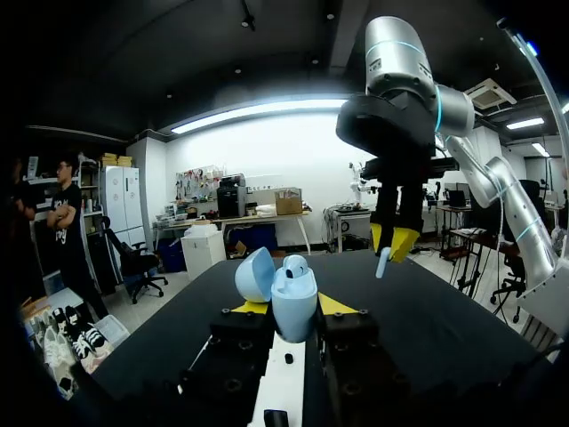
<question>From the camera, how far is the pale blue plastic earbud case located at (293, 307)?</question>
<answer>0.09 m</answer>
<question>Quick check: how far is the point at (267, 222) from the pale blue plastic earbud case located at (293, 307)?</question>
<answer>2.97 m</answer>
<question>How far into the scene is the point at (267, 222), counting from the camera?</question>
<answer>3.01 m</answer>
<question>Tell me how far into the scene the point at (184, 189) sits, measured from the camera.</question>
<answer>3.18 m</answer>
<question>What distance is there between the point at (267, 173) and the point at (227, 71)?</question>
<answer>2.00 m</answer>
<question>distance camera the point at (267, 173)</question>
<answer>3.06 m</answer>
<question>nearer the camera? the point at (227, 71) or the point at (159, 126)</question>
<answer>the point at (227, 71)</answer>
